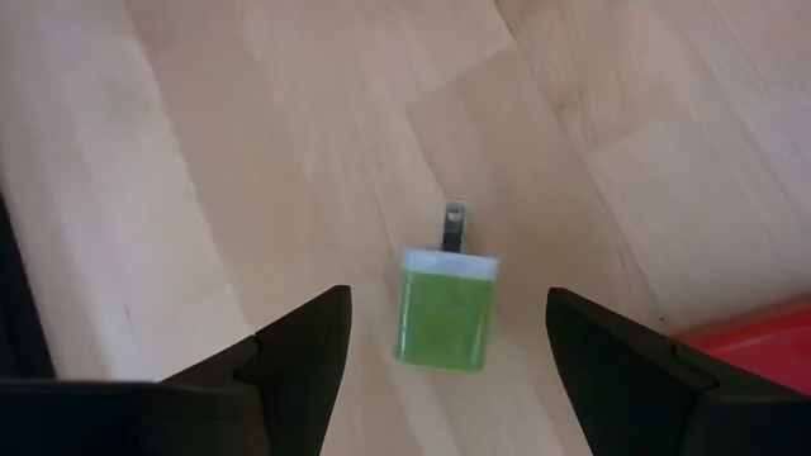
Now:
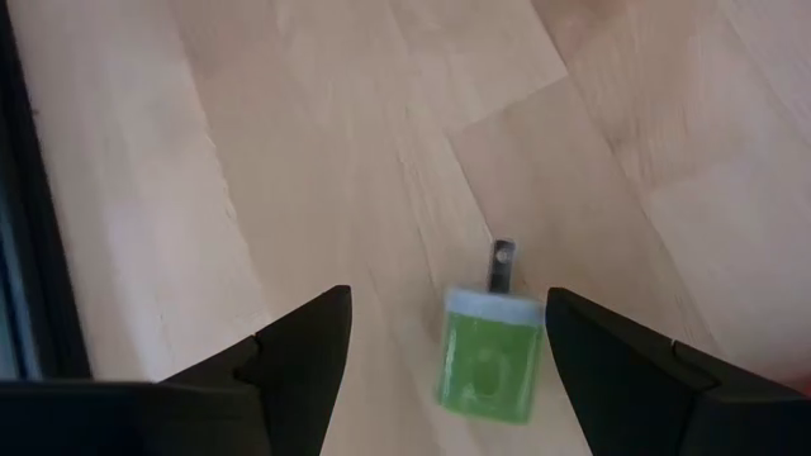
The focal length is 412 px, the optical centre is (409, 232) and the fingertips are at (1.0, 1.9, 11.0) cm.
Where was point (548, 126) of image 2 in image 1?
[497, 92]
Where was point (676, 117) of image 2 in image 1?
[615, 82]
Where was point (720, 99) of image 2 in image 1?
[655, 65]
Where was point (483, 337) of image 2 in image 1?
[440, 293]
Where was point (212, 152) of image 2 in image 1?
[168, 129]
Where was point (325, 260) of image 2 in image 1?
[286, 236]
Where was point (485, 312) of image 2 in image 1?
[441, 269]
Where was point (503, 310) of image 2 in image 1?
[457, 267]
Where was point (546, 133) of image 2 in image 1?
[496, 99]
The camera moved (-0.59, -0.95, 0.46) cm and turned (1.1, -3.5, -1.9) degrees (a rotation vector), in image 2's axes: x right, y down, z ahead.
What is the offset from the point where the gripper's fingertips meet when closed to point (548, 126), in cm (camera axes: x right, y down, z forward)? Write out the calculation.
Same point in image 1: (497, 92)
Lens distortion: small
With the camera's turn undone = (497, 92) rotated by (-1.1, 3.5, 1.9) degrees = (528, 102)
Disparity in y = 102 - 126 = -24 px
Pixels from centre = 102 - 232 = -130 px
Depth = (focal length * move down - pixels from centre * move ahead) / disparity = (412 * (-0.95) - (-130) * 0.46) / (-24) = (-391.4 - (-59.8)) / (-24) = -331.6 / (-24) = 13.8 cm
Right of the camera = (x - centre x) * depth / focal length = (548 - 409) * 13.8 / 412 = 4.7 cm
Down from the camera = (y - centre y) * depth / focal length = (126 - 232) * 13.8 / 412 = -3.6 cm
From the fingertips = (right, down, depth) - fingertips = (4.7, -3.6, 13.8) - (1.0, 1.9, 11.0) = (3.7, -5.5, 2.8) cm
Between the fingers? no
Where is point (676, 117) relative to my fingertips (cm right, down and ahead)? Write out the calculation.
Same point in image 1: (615, 82)
Lens distortion: small
With the camera's turn undone = (615, 82) rotated by (-1.1, 3.5, 1.9) degrees = (651, 94)
Disparity in x = 651 - 676 = -25 px
Pixels from centre = 651 - 409 = 242 px
Depth = (focal length * move right - pixels from centre * move ahead) / disparity = (412 * (-0.59) - 242 * 0.46) / (-25) = (-243.08 - 111.32) / (-25) = -354.4 / (-25) = 14.2 cm
Right of the camera = (x - centre x) * depth / focal length = (676 - 409) * 14.2 / 412 = 9.2 cm
Down from the camera = (y - centre y) * depth / focal length = (117 - 232) * 14.2 / 412 = -4.0 cm
From the fingertips = (right, down, depth) - fingertips = (9.2, -4.0, 14.2) - (1.0, 1.9, 11.0) = (8.2, -5.9, 3.2) cm
Between the fingers? no
